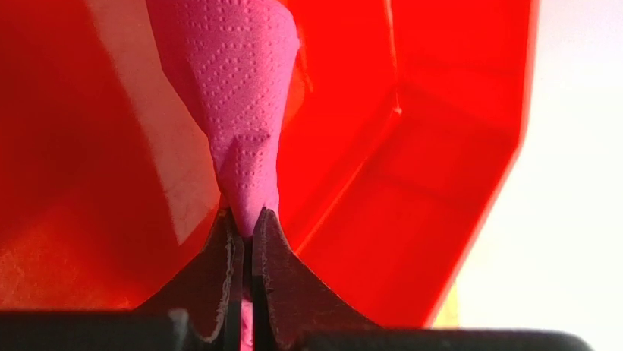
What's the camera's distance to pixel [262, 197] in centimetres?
12.1 cm

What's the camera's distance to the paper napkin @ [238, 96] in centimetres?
10.7 cm

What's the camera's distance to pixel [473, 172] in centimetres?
30.6 cm

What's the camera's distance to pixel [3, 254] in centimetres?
13.3 cm

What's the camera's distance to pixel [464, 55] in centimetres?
29.1 cm

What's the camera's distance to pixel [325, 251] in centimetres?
27.9 cm

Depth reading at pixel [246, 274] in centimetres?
10.3 cm

